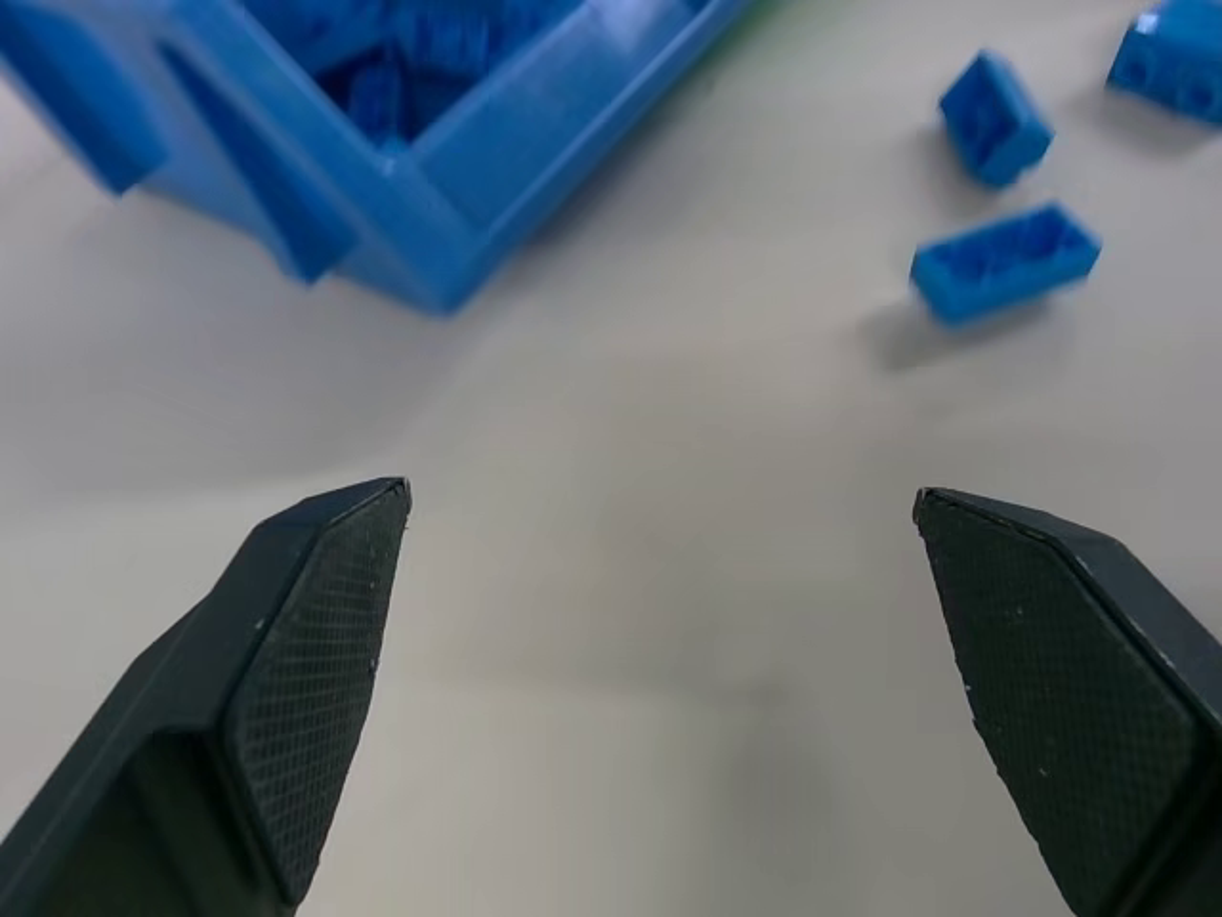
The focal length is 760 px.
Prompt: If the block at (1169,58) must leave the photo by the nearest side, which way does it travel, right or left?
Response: Right

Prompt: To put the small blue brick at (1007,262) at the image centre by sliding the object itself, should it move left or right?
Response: Left

